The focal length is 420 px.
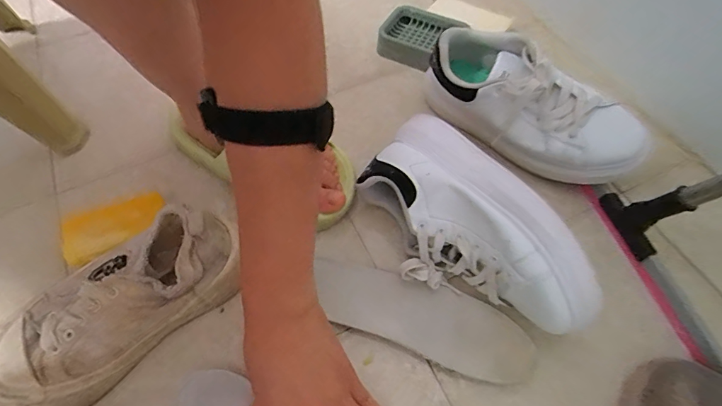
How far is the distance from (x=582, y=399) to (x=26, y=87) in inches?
25.74

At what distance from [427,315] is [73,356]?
311 millimetres

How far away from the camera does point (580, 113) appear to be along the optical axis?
45.6cm

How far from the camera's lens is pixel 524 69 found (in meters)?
0.465

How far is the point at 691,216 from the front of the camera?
0.508 meters

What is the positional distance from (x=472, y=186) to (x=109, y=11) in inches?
12.76

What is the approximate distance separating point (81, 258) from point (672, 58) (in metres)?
0.648

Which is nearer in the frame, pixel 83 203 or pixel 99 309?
pixel 99 309

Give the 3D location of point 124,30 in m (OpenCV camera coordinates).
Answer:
(-0.179, -0.131, 0.321)

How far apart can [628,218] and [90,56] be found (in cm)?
78.6

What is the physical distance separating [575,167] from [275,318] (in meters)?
0.360

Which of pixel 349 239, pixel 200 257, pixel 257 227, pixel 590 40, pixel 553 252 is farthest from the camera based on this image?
pixel 590 40

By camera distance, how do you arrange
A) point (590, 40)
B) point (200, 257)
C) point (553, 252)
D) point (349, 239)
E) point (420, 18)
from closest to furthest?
point (553, 252), point (200, 257), point (349, 239), point (590, 40), point (420, 18)

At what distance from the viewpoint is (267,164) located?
25.7cm

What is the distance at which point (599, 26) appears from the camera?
50.9cm

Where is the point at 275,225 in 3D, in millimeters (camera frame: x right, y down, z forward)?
(-55, 15, 274)

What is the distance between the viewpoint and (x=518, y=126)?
18.64 inches

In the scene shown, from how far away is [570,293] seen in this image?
34.6 centimetres

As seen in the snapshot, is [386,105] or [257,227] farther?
[386,105]

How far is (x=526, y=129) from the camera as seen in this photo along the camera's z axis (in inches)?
18.53

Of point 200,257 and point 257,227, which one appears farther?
point 200,257

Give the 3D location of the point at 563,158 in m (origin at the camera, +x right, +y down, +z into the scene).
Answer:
(0.221, -0.048, 0.463)

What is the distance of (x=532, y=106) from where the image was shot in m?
0.467
